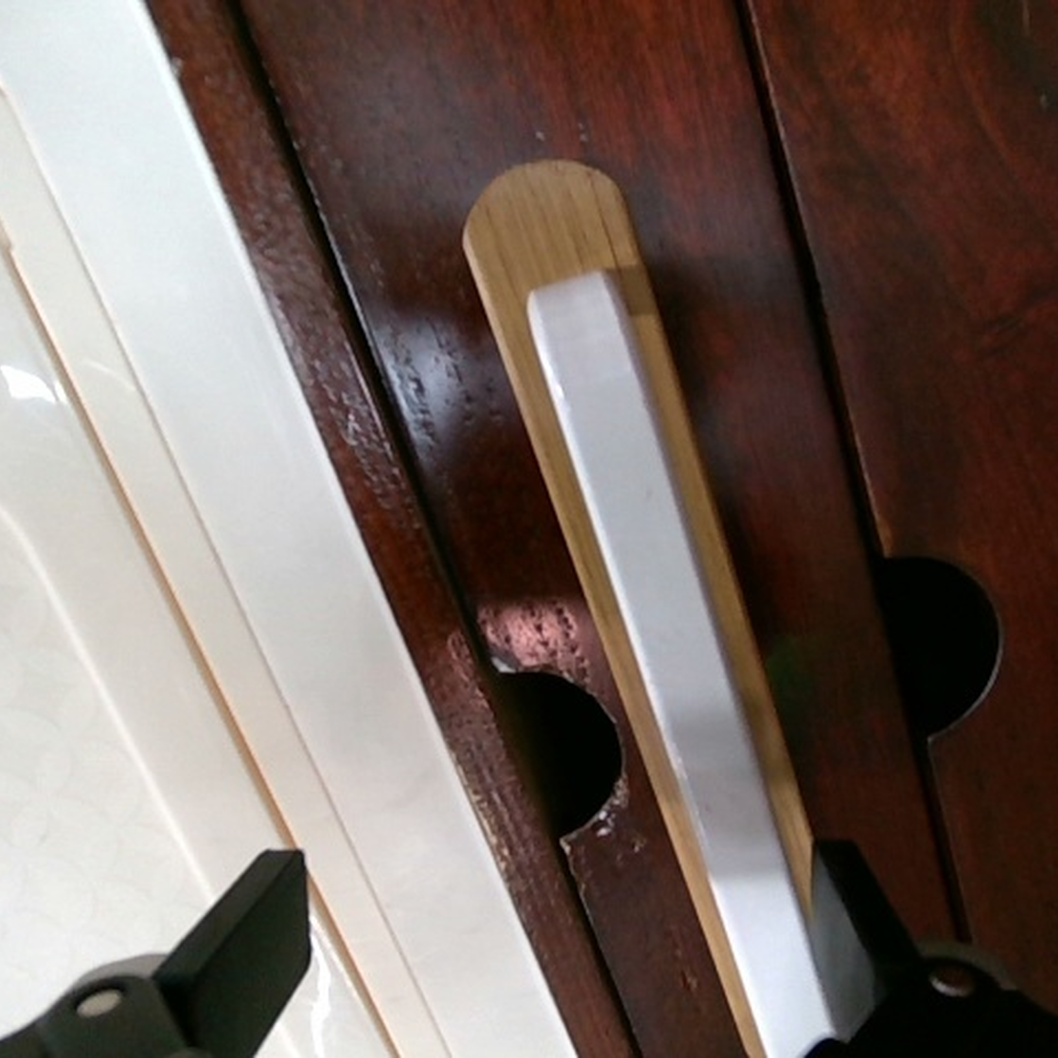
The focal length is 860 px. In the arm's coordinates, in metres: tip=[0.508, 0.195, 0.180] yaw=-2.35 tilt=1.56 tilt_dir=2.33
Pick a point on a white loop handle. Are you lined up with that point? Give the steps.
White loop handle: pixel (655, 596)
Spot straight below the gripper: (769, 752)
Offset right in the picture ≈ -0.039 m
Offset up in the picture ≈ 0.020 m
Picture right, in the arm's axes = (cos(yaw), sin(yaw)) = (cos(-2.35), sin(-2.35)) = (-0.703, -0.711)
Picture up, in the arm's axes = (-sin(yaw), cos(yaw)) = (0.711, -0.703)
Move = offset right · picture right + offset up · picture up = -0.039 · (-0.703, -0.711) + 0.020 · (0.711, -0.703) = (0.042, 0.014) m
Target = tip + move = (0.508, 0.195) + (0.042, 0.014) = (0.550, 0.209) m
Distance to move = √(0.042² + 0.014²) = 0.044 m
Lined up (within 0.02 m)? 0.044 ≥ 0.02, so no
